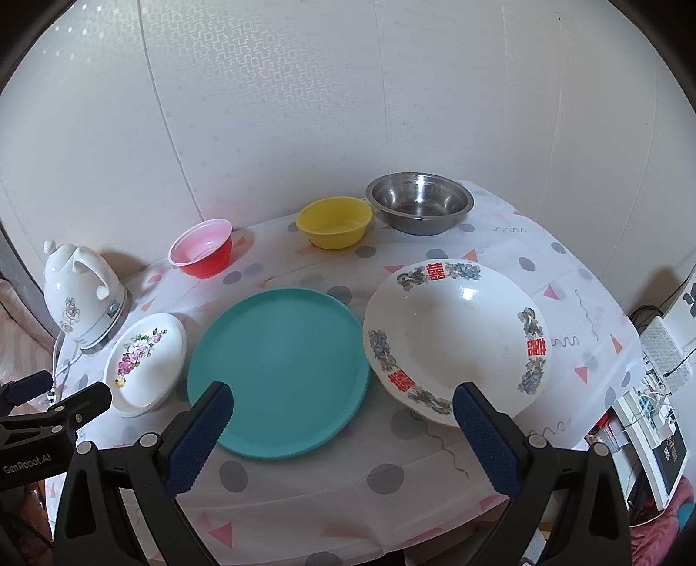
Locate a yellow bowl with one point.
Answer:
(335, 222)

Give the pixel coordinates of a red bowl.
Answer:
[202,252]

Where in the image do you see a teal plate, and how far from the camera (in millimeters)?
(278, 370), 270 millimeters

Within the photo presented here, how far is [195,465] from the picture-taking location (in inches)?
2.56

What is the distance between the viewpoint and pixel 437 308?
11.79 inches

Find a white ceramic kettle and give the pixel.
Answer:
(82,296)

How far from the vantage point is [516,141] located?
1.890 ft

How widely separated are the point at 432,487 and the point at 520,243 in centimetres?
38.7

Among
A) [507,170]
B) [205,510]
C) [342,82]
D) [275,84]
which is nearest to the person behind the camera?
[205,510]

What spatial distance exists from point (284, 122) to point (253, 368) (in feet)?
1.302

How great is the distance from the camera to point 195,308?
34.5 centimetres

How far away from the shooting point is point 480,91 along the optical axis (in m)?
0.434

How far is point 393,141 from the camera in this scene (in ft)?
1.569

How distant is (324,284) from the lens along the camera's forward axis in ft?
1.146

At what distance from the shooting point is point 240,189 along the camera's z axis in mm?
435

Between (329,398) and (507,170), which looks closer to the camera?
(329,398)

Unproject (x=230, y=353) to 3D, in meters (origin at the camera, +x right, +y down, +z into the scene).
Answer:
(-0.131, 0.059, 0.287)

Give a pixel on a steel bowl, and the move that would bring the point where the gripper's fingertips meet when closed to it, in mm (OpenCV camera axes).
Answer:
(419, 202), offset (139, -219, 323)

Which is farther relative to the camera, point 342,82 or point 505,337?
point 342,82

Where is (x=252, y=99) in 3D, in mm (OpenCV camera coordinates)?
(-151, -334, 328)

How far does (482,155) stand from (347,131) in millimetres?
402

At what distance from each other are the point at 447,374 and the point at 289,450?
166 millimetres
